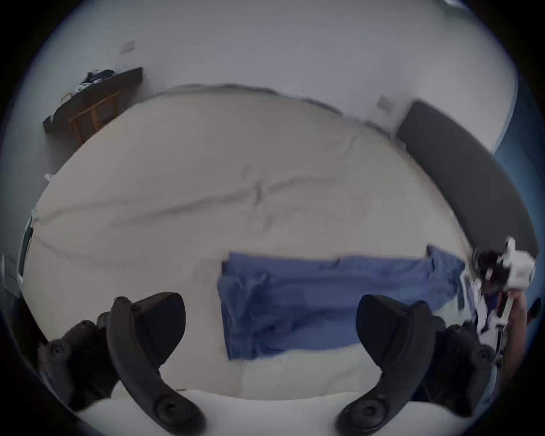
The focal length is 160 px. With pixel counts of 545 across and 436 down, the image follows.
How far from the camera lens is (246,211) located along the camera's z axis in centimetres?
27.0

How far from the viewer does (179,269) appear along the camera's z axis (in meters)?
0.190

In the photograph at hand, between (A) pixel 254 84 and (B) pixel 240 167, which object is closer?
(B) pixel 240 167

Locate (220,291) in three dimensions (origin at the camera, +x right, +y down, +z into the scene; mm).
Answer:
(-68, 93, 188)

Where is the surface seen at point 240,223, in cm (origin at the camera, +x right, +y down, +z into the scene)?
(-5.1, 0.7, 25.4)

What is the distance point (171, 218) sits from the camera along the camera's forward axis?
0.230 m

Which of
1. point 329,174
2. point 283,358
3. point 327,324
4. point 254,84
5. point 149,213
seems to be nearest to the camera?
point 283,358

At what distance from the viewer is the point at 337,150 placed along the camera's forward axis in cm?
51.1

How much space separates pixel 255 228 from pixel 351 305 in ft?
0.647

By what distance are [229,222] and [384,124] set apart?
1.587m

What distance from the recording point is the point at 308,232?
0.896 ft

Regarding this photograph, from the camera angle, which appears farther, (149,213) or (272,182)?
(272,182)

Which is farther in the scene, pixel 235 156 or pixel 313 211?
pixel 235 156

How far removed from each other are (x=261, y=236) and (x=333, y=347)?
20.0 cm

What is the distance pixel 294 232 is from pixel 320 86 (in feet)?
3.991

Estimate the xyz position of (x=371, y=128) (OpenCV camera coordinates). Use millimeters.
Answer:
(816, -744, 1033)

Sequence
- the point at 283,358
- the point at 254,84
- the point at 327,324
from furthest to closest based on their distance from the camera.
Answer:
the point at 254,84 → the point at 327,324 → the point at 283,358

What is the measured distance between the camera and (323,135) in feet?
1.885

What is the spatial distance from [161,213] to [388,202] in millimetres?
564

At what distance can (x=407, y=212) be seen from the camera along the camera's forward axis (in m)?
0.408

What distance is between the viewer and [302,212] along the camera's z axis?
0.973ft

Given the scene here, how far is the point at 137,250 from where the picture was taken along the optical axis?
0.185 m

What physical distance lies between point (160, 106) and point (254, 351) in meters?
0.947
